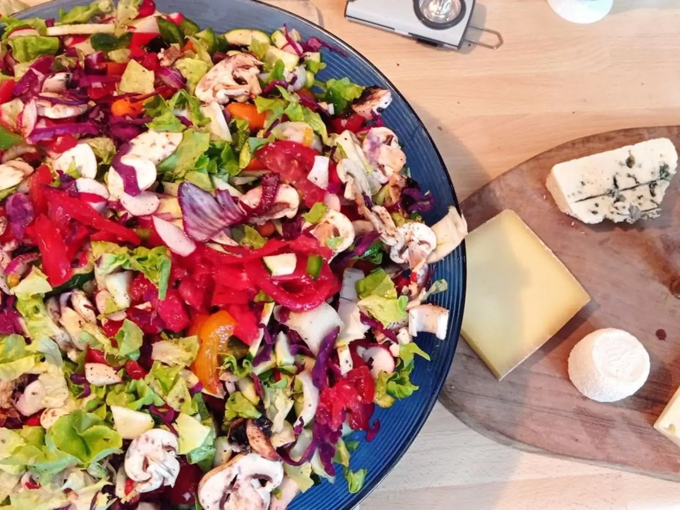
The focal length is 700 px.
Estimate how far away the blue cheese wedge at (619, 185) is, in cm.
47.0
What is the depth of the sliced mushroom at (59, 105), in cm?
32.4
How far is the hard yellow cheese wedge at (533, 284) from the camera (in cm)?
45.0
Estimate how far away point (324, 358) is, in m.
0.320
